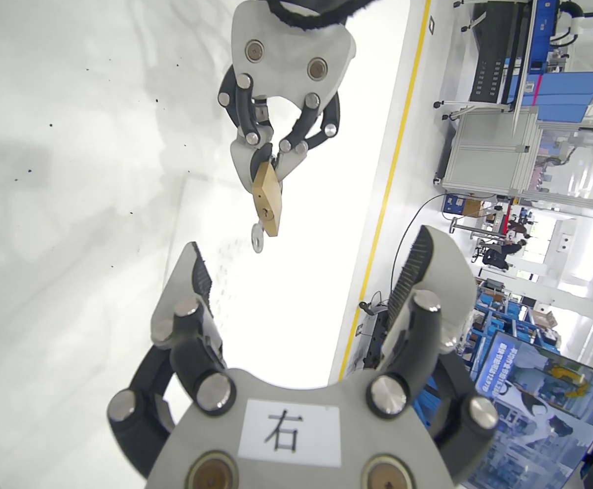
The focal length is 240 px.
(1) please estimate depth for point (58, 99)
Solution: about 16.8 centimeters
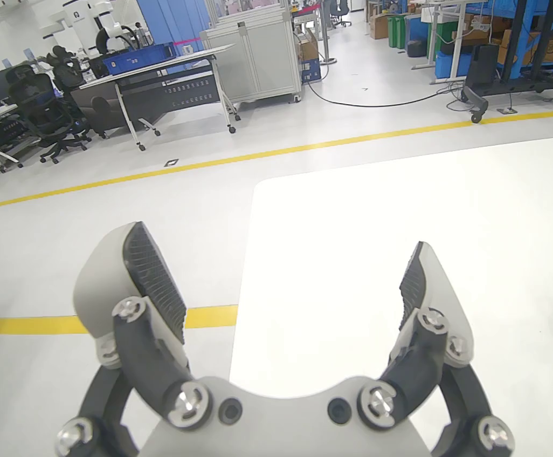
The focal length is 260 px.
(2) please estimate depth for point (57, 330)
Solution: about 133.0 centimeters
